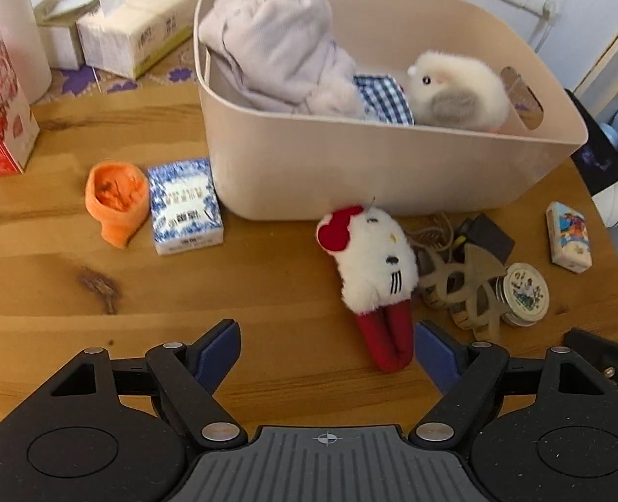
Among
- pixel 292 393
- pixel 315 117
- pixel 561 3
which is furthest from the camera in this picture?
pixel 561 3

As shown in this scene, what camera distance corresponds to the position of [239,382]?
21.7cm

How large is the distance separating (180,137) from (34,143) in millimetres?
152

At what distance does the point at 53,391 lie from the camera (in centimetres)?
6.9

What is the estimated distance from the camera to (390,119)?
0.240 metres

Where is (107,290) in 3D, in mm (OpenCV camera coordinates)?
(-141, 28, 224)

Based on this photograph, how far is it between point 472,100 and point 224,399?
256mm

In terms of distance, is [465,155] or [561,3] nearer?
[465,155]

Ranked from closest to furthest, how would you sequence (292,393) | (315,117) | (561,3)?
1. (315,117)
2. (292,393)
3. (561,3)

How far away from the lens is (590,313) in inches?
11.46

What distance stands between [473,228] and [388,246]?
0.090 meters

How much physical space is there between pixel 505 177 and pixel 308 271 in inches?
6.46

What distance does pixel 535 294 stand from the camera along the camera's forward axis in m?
0.262

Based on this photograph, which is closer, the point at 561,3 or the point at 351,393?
the point at 351,393

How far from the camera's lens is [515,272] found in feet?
0.871

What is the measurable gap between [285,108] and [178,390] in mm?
164

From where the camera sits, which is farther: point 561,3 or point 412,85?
point 561,3

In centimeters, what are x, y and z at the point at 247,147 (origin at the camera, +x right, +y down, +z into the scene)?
(-3.2, -5.4, 18.1)

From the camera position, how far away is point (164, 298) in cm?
23.0

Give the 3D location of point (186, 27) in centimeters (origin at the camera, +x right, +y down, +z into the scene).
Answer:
(-13.9, -24.3, 32.6)

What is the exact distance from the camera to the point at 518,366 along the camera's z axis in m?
0.085

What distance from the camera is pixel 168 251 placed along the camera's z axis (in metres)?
0.238

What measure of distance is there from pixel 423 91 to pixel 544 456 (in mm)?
251
